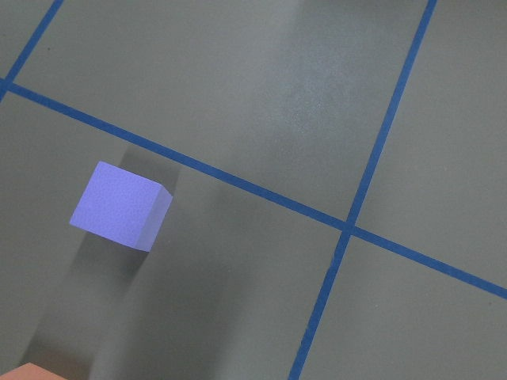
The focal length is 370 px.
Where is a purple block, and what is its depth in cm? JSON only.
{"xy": [122, 207], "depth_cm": 31.9}
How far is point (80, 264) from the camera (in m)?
0.365
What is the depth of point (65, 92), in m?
0.400
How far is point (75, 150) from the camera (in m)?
0.388
